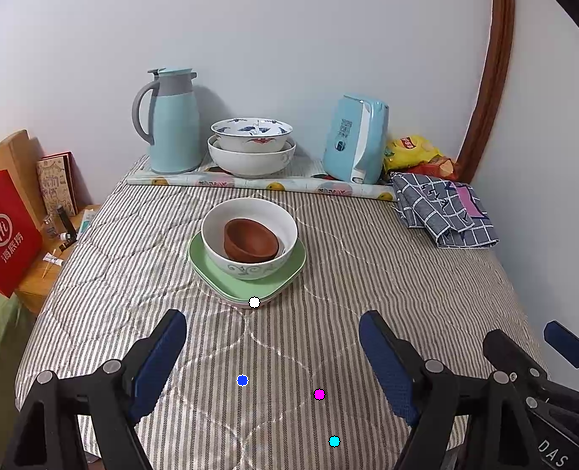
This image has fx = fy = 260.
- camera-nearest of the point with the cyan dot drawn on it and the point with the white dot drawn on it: the point with the cyan dot drawn on it
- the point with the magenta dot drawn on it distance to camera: 24.5 centimetres
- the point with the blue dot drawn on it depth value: 24.7 centimetres
